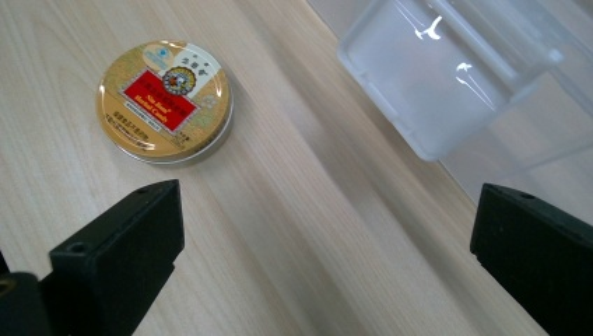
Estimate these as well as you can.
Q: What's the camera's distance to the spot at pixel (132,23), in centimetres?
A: It's about 20.1 centimetres away.
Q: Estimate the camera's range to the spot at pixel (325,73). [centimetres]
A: 19.8 centimetres or so.
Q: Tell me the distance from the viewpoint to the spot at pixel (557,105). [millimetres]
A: The spot at pixel (557,105) sits about 153 millimetres away.
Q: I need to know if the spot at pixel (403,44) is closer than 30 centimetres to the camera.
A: Yes
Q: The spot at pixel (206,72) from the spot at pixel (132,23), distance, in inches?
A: approx 3.2 inches
